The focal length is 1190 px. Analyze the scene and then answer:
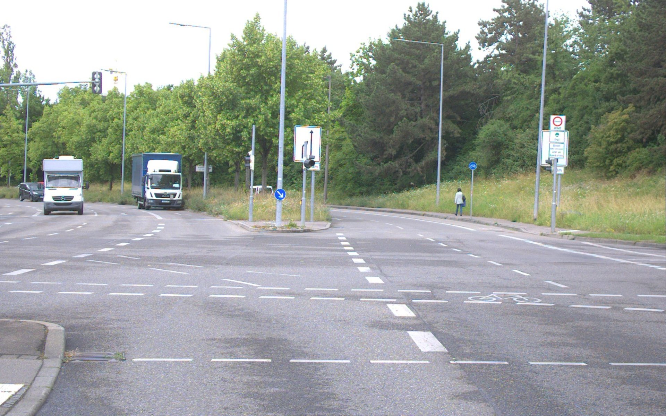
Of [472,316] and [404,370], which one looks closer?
[404,370]

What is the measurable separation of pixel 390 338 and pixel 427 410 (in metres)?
3.93

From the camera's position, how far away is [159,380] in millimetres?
9373

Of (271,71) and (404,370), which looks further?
(271,71)

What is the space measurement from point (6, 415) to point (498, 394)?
357 cm

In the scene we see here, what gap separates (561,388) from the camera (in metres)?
9.11

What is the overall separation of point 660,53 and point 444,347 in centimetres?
6238

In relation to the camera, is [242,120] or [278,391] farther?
[242,120]

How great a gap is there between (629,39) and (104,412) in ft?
242

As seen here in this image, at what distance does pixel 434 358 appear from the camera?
1060cm

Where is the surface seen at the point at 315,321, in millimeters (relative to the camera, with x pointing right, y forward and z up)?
(-168, 13380, -1323)

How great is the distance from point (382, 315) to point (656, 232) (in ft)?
94.7

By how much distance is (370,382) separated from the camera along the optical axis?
9.43 metres

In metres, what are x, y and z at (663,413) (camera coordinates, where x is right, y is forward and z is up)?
(2.29, 8.19, -1.43)

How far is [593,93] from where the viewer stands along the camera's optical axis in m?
80.0

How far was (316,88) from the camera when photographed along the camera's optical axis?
62.7m

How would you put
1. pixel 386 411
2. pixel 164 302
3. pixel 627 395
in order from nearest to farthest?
pixel 386 411, pixel 627 395, pixel 164 302

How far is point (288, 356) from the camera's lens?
35.0 ft

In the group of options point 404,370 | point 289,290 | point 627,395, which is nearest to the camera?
point 627,395

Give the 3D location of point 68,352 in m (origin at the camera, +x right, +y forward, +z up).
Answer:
(-2.31, 10.45, -1.30)

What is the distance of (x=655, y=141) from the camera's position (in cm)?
7205

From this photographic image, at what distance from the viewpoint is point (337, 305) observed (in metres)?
15.4

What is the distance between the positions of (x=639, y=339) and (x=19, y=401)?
674 centimetres
